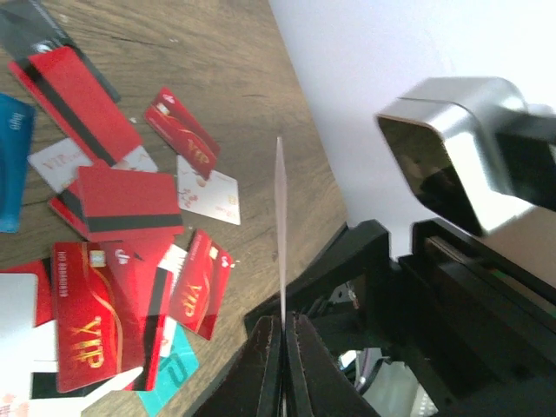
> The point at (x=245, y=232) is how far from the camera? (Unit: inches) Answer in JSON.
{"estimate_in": 14.8}
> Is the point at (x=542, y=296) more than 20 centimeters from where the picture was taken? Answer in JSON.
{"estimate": false}
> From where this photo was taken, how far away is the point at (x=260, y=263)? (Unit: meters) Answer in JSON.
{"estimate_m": 0.385}
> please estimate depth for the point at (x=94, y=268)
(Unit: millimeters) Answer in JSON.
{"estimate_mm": 220}
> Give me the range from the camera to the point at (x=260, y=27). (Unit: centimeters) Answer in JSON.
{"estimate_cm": 56.8}
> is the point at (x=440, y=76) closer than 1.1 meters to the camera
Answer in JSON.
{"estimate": true}
